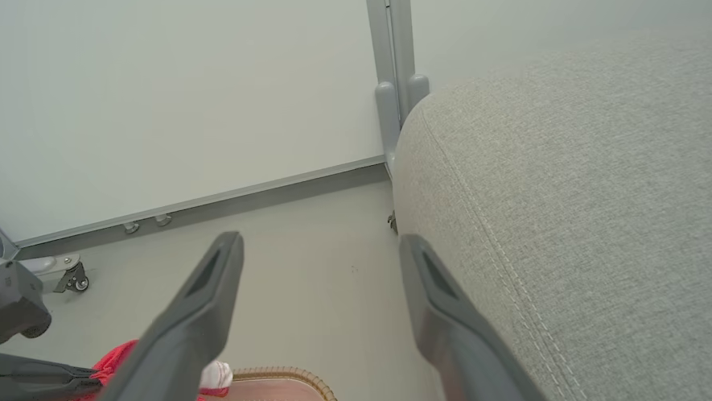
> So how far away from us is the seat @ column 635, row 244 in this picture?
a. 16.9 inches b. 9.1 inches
b.
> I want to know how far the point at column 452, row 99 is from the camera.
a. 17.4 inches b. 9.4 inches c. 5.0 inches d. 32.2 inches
a.
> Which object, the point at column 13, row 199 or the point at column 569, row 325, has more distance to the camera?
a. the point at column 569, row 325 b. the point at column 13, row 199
b.
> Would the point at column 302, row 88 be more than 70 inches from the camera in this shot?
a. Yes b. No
b.
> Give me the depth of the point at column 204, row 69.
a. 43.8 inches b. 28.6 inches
b.
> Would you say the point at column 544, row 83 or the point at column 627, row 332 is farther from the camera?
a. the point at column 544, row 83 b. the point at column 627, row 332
a.
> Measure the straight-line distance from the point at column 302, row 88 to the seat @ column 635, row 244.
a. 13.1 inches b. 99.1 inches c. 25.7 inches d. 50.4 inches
c.
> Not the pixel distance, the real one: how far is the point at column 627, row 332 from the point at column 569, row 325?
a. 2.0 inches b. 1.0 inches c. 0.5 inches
b.
